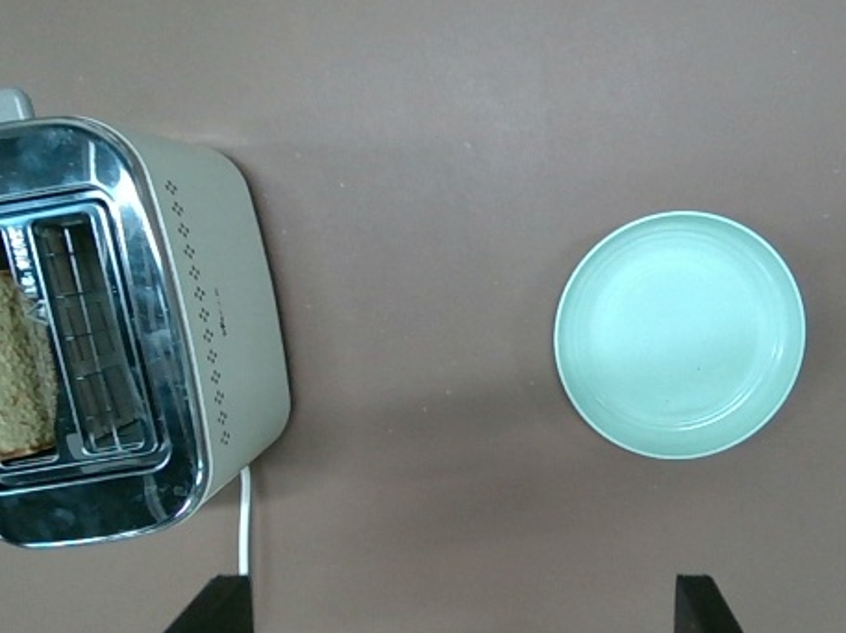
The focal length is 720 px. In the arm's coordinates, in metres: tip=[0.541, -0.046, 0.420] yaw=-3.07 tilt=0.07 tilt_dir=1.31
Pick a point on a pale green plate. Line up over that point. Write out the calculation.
Pale green plate: at (680, 332)
Spot straight below the gripper: (511, 312)
Error right in the picture ≈ 0.137 m
Error up in the picture ≈ -0.018 m
Picture right, in the arm's axes = (cos(yaw), sin(yaw)) = (cos(-3.07), sin(-3.07)) = (-0.997, -0.072)
Picture up, in the arm's axes = (-sin(yaw), cos(yaw)) = (0.072, -0.997)
Move = error right × picture right + error up × picture up = 0.137 × (-0.997, -0.072) + (-0.018) × (0.072, -0.997) = (-0.138, 0.008) m
Target = tip + move = (0.541, -0.046) + (-0.138, 0.008) = (0.403, -0.038) m
Distance to move = √((-0.138)² + 0.008²) = 0.138 m
Lined up already (within 0.02 m)? 0.138 ≥ 0.02, so no
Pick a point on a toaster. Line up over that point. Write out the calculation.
Toaster: at (191, 348)
Spot straight below the gripper: (511, 312)
Error right in the picture ≈ -0.185 m
Error up in the picture ≈ 0.007 m (measured parallel to the ground, though from here the point appears below the landing spot)
Picture right, in the arm's axes = (cos(yaw), sin(yaw)) = (cos(-3.07), sin(-3.07)) = (-0.997, -0.072)
Picture up, in the arm's axes = (-sin(yaw), cos(yaw)) = (0.072, -0.997)
Move = error right × picture right + error up × picture up = -0.185 × (-0.997, -0.072) + 0.007 × (0.072, -0.997) = (0.185, 0.006) m
Target = tip + move = (0.541, -0.046) + (0.185, 0.006) = (0.726, -0.040) m
Distance to move = √(0.185² + 0.006²) = 0.185 m
Lined up already (within 0.02 m)? 0.185 ≥ 0.02, so no
